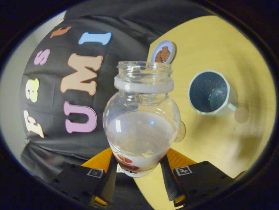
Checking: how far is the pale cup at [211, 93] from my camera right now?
172 mm
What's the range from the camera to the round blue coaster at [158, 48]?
448 mm
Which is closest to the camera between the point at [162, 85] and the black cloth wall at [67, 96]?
The point at [162, 85]
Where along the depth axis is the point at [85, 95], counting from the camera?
652 mm
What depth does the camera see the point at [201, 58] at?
208 mm
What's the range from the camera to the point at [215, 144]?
141 mm
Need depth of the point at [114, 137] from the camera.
71 mm
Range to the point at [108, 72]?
669 mm
